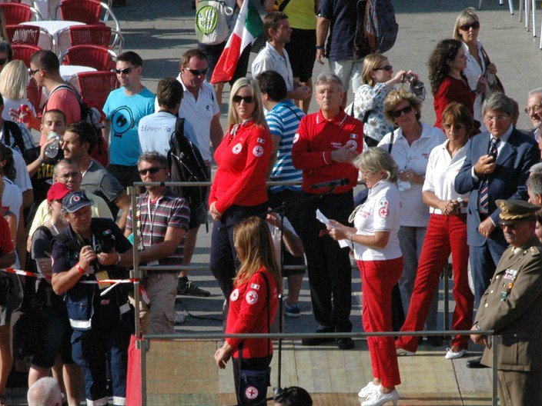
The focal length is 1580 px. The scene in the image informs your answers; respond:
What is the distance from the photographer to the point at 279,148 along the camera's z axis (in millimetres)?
11102

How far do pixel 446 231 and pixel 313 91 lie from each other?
7.06 m

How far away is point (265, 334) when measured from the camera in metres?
8.27

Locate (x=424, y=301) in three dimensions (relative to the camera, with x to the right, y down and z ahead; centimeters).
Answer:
(100, 64, 1033)

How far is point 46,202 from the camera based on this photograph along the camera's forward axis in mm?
10340

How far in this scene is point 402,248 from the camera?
10818mm

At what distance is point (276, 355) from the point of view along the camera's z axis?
431 inches

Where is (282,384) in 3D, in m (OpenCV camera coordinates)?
(0.08, 1.20, 10.41)

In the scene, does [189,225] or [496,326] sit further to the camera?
[189,225]

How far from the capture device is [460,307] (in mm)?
10628

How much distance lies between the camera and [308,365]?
1068 centimetres

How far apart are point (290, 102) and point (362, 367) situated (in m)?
2.00

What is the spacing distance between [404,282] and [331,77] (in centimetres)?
151

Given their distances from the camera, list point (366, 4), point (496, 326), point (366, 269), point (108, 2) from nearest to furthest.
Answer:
point (496, 326) < point (366, 269) < point (366, 4) < point (108, 2)

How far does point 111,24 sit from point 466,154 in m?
10.3

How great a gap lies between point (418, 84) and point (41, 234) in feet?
10.6

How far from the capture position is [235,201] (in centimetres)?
1032

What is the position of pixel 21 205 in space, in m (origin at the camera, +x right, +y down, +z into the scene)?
(-1.71, 0.02, 10.85)

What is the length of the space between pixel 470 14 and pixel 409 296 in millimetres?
3032

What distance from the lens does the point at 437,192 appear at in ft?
33.8

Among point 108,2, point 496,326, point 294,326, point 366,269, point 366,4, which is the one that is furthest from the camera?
point 108,2

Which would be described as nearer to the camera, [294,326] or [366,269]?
[366,269]

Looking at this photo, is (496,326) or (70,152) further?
(70,152)
